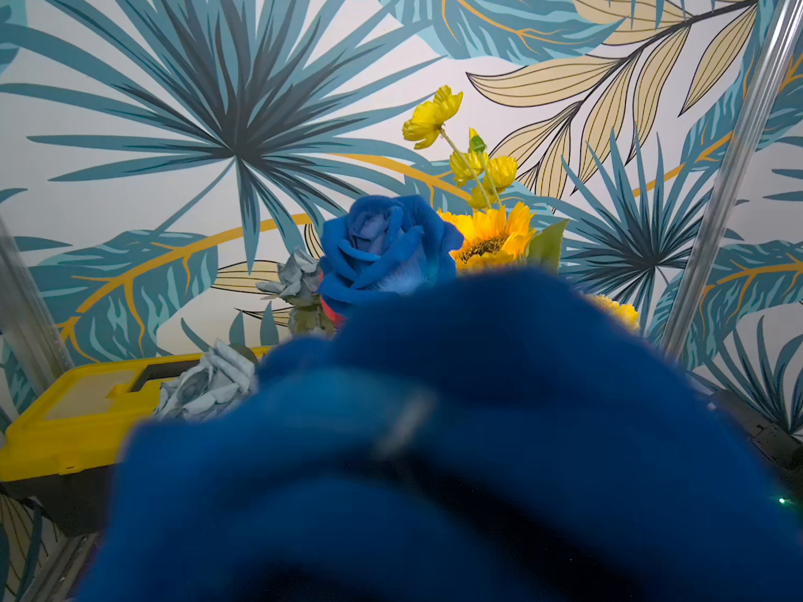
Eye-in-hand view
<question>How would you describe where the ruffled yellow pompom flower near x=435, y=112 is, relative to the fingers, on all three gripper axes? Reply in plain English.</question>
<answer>Go 0.0 in to the left, 3.9 in up and 13.6 in forward.</answer>
